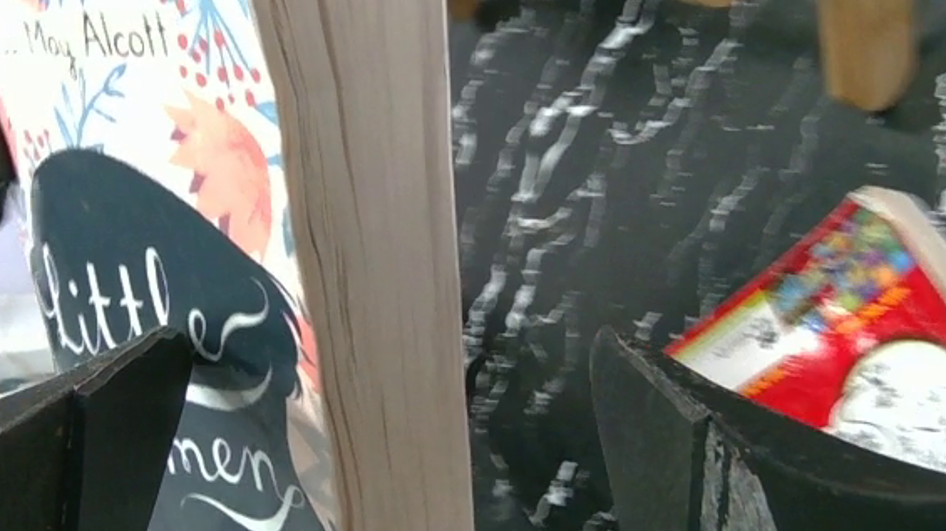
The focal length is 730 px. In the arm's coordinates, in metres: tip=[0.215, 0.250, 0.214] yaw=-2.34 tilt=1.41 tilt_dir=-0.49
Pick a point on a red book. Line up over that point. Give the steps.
Red book: pixel (863, 339)
Spot straight below the gripper: (877, 413)
Offset right in the image ≈ 0.001 m
Offset up in the image ≈ 0.025 m
Image right, in the arm's axes = (cos(yaw), sin(yaw)) = (cos(-2.34), sin(-2.34)) = (-0.696, -0.718)
Image up, in the arm's axes = (-sin(yaw), cos(yaw)) = (0.718, -0.696)
Move = offset right × image right + offset up × image up = 0.001 × (-0.696, -0.718) + 0.025 × (0.718, -0.696) = (0.017, -0.018) m
Goal = tip + move = (0.215, 0.250) + (0.017, -0.018) = (0.232, 0.232) m
Length of the move = √(0.017² + (-0.018)²) = 0.025 m
Lined up before moving (within 0.02 m)? 0.025 ≥ 0.02, so no
